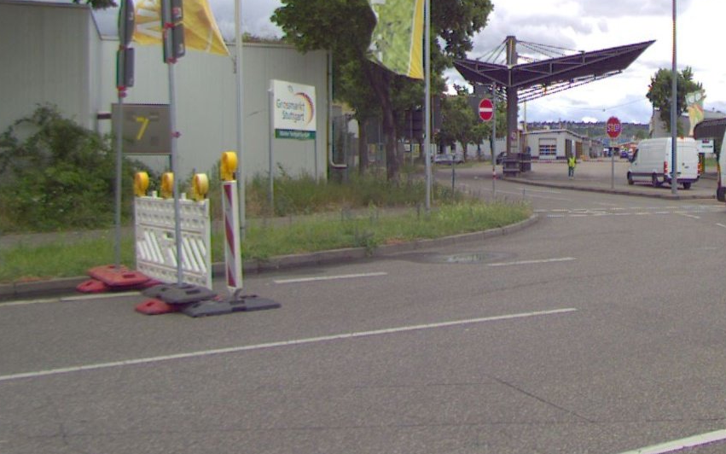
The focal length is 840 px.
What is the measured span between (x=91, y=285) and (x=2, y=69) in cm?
1007

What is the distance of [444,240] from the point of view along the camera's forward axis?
14142mm

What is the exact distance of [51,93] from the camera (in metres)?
18.8

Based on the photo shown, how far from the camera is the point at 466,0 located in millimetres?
22835

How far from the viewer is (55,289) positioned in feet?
33.1

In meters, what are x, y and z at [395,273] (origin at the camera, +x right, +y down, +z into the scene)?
(0.43, 0.55, 10.47)

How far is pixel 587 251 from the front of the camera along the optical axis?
12.1m

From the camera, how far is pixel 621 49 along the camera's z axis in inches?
2231

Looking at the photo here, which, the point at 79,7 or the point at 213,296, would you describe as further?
the point at 79,7

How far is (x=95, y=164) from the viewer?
18437 mm

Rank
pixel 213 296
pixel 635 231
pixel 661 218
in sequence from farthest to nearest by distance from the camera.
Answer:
pixel 661 218
pixel 635 231
pixel 213 296

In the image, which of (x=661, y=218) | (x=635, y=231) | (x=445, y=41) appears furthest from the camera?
(x=445, y=41)

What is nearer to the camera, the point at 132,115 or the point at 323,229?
the point at 323,229

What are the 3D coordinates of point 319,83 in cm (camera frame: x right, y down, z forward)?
(-123, -408, 2505)

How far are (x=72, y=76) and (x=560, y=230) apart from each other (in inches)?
426

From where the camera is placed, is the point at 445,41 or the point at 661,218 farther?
the point at 445,41

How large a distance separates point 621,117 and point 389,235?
23808 millimetres

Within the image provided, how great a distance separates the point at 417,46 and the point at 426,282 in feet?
27.3

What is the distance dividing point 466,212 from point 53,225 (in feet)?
23.8

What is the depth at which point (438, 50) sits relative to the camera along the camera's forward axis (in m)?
22.5

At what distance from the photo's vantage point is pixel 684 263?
410 inches

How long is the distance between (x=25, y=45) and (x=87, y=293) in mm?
10661

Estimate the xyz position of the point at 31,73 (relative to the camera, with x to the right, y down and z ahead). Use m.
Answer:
(-6.73, -3.09, 18.70)
